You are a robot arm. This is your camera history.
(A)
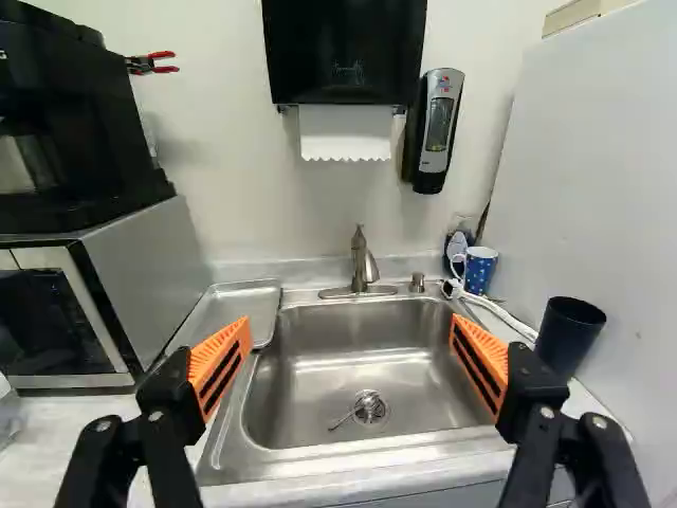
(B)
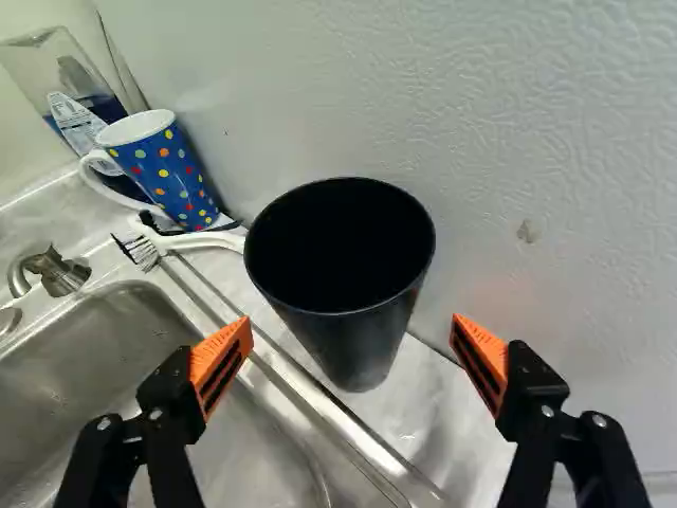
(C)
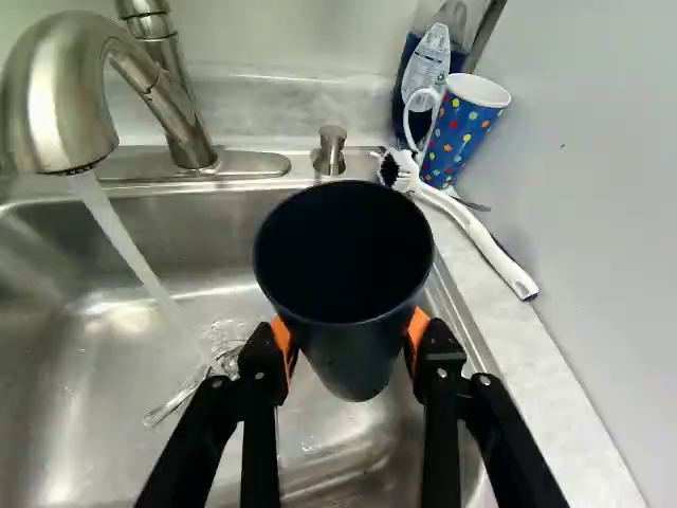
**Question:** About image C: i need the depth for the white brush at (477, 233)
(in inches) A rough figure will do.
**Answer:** Around 14 in.

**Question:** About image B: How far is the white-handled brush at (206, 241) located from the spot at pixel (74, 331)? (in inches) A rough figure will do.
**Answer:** Around 8 in.

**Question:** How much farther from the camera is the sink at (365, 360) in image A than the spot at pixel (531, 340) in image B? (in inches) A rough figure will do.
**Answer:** 26 in.

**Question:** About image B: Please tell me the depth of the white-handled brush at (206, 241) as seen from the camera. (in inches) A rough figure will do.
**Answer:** Around 13 in.

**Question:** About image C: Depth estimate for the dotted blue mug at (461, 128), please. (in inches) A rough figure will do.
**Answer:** Around 13 in.

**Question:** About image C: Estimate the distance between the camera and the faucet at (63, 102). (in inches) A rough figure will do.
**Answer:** Around 5 in.

